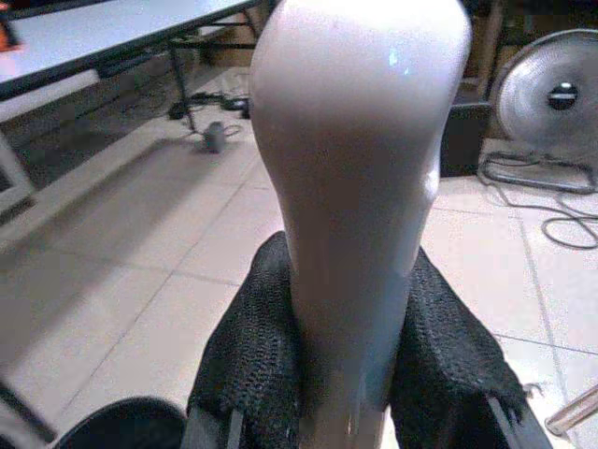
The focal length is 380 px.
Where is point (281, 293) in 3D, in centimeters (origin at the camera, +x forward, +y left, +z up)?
(6.7, 0.4, -1.2)

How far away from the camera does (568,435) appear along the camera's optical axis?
726 millimetres

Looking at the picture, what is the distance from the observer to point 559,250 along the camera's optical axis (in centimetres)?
108.6

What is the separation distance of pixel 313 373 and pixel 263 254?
2.5 centimetres

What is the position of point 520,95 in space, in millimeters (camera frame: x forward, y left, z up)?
(1268, -735, 436)

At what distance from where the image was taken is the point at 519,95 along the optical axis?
1.270 metres

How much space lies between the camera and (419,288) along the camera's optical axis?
0.070 meters

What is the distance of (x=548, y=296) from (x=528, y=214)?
34.5cm

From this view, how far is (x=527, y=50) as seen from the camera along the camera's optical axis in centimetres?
124.4

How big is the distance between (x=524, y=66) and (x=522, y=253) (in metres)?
0.634

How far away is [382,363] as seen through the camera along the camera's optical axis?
64 millimetres

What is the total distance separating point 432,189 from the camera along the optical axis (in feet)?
0.205

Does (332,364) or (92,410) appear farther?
(92,410)

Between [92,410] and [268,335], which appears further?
[92,410]

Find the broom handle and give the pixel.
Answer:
(356, 159)

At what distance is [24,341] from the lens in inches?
37.23

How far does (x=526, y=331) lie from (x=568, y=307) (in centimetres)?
14.5
